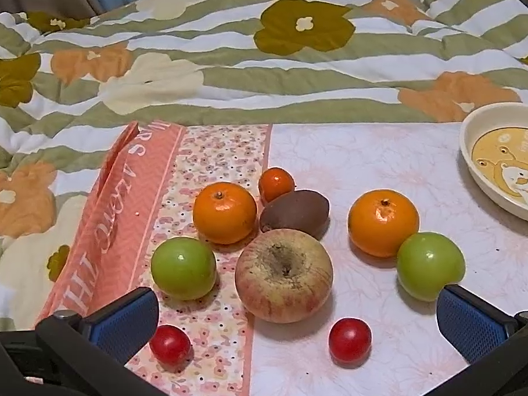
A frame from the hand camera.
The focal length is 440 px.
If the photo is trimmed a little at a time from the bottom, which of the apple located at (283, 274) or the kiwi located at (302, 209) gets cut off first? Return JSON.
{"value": "the apple"}
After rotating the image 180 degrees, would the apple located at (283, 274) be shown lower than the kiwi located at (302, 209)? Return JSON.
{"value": "no"}
